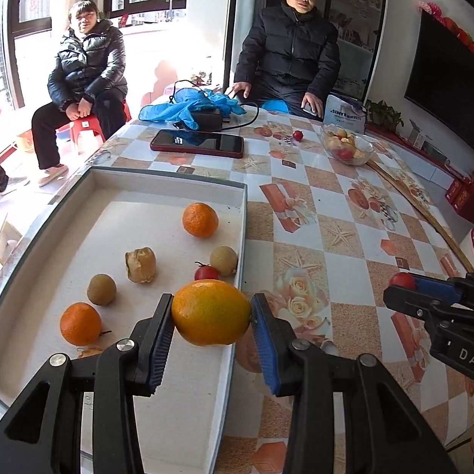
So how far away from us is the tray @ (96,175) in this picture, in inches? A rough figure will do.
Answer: The camera is 11 inches from the tray @ (96,175).
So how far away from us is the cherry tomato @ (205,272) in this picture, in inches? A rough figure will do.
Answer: The camera is 8 inches from the cherry tomato @ (205,272).
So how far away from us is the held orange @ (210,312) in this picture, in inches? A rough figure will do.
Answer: The camera is 4 inches from the held orange @ (210,312).
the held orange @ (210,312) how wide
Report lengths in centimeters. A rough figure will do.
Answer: 4 centimeters
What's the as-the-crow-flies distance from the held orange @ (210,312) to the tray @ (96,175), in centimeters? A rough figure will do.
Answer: I get 27 centimeters.
